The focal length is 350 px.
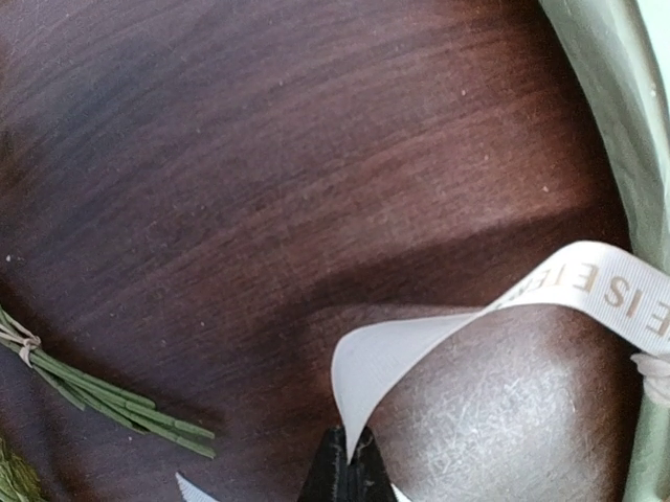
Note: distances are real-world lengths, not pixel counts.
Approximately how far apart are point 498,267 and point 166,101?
0.127 meters

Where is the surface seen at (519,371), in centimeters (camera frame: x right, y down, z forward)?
(5.8, 3.6, 10.2)

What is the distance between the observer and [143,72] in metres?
0.107

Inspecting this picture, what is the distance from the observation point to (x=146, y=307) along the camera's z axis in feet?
0.333

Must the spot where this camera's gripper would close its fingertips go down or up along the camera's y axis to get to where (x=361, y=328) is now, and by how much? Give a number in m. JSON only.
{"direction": "up", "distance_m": 0.033}

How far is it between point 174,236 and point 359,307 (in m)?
0.062

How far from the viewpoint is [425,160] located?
4.17 inches

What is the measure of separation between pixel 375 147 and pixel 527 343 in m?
0.080

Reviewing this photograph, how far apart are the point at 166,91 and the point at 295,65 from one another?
0.048 m

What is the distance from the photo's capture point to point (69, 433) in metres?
0.097

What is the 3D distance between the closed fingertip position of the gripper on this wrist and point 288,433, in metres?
0.020

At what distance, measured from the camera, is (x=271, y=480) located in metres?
0.099

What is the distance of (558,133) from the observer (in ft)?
0.354

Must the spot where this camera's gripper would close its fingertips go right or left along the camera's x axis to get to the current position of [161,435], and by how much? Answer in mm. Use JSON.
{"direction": "left", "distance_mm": 63}

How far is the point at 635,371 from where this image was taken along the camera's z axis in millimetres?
103

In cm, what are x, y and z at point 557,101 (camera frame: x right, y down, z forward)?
(8.2, -6.1, 10.9)

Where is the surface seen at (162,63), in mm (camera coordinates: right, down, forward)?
(-69, -75, 107)

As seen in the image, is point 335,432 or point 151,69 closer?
point 335,432

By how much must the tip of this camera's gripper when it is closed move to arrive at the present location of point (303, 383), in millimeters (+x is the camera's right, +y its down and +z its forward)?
(-13, -16, 8)

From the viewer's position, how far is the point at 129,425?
0.313 feet

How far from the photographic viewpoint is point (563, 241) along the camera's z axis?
105 millimetres

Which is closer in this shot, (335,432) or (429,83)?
(335,432)

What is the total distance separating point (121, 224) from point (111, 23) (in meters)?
0.098

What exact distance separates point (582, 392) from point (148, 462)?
0.158 metres
